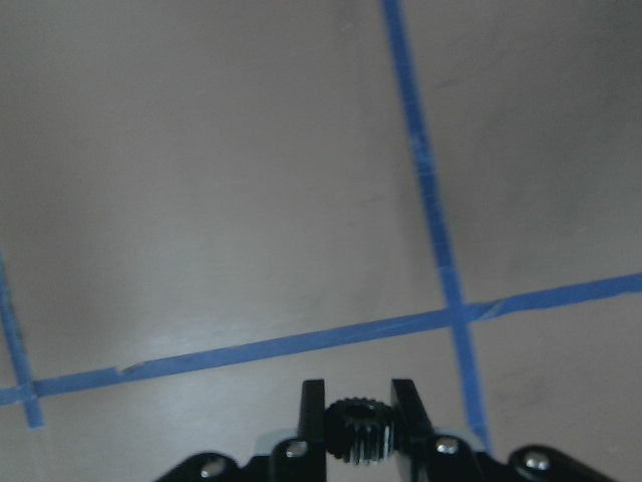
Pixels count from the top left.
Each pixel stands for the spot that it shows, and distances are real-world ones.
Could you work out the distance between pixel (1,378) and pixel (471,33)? 12.5 in
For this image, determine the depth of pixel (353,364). 9.9 in
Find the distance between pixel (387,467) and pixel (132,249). 7.3 in
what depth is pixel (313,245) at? 9.7 in
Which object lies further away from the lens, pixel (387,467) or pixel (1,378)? pixel (1,378)
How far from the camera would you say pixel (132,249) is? 9.9 in
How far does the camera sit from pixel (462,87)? 9.3 in
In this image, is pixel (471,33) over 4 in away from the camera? yes
